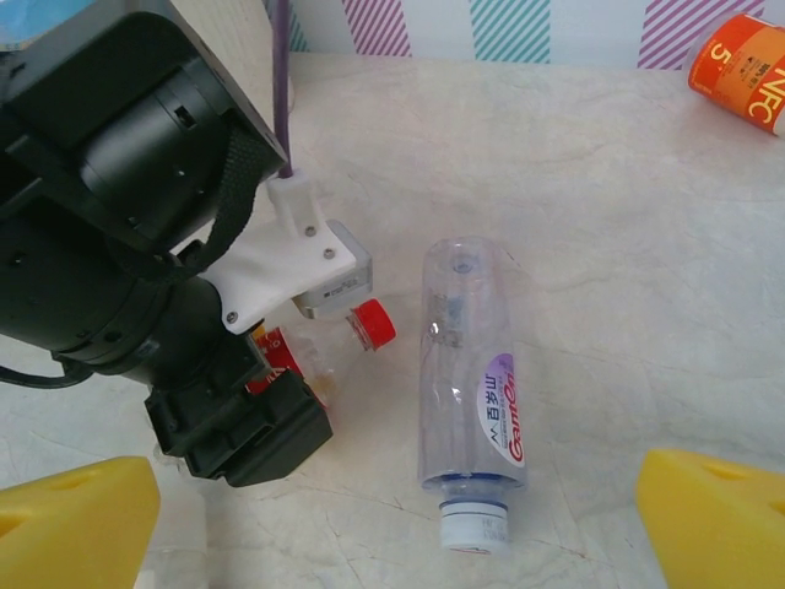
Prompt: Which half of the photo should I crop off to keep the orange label near (737, 70), right or left?
Response: Left.

Prompt: Which has fewer pixel columns between it and the image's right edge: the red-capped bottle near (320, 350) or the orange label near (737, 70)?
Response: The orange label.

